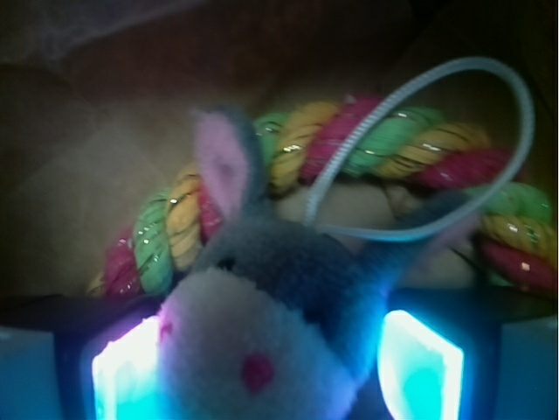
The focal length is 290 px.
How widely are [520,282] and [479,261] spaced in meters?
0.012

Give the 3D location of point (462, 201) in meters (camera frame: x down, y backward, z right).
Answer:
(-0.003, -0.063, 0.045)

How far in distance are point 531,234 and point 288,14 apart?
78 millimetres

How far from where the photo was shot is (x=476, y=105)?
79mm

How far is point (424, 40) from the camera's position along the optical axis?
0.079 m

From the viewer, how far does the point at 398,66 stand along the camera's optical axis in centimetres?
7.9

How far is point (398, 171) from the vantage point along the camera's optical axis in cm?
6.5

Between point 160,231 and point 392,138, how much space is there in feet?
0.183

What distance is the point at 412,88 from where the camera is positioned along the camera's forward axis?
79 mm

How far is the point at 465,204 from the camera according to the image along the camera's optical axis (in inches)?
2.48

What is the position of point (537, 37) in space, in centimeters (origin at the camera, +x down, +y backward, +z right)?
(-5.1, -7.1, 7.9)

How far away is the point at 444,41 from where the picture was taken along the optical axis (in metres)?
0.079

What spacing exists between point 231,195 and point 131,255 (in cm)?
2.8

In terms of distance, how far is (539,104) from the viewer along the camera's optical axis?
0.253 feet

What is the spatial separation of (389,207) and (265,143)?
38mm

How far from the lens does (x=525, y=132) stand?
0.256 ft

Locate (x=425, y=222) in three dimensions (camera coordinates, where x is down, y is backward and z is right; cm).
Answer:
(0.2, -6.9, 3.9)

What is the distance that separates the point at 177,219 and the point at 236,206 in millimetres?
14
